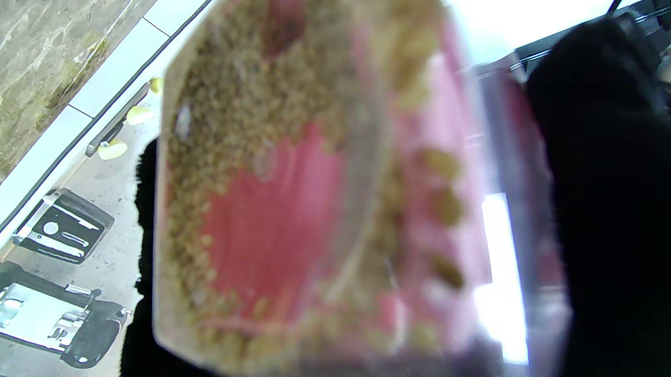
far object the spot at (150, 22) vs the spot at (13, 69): the spot at (150, 22)
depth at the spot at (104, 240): 0.520m
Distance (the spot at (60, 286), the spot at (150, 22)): 0.539m
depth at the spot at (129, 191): 0.544m
